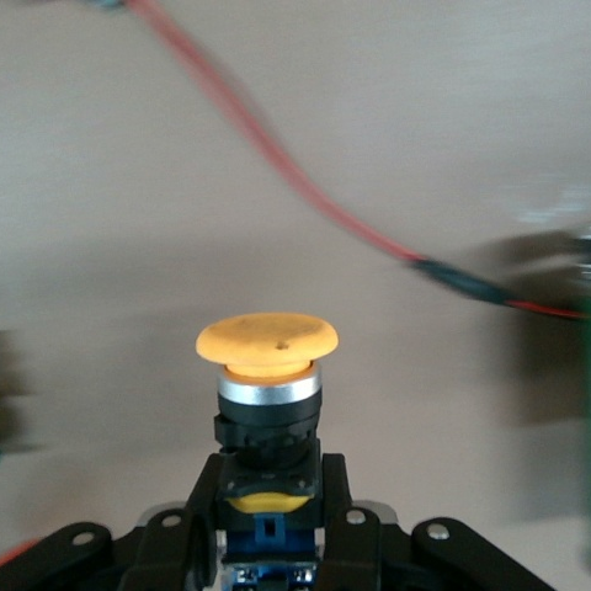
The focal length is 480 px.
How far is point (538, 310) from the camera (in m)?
0.267
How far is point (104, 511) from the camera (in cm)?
29.8
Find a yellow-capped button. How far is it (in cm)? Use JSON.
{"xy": [269, 344], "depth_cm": 12.9}
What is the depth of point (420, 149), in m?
0.244
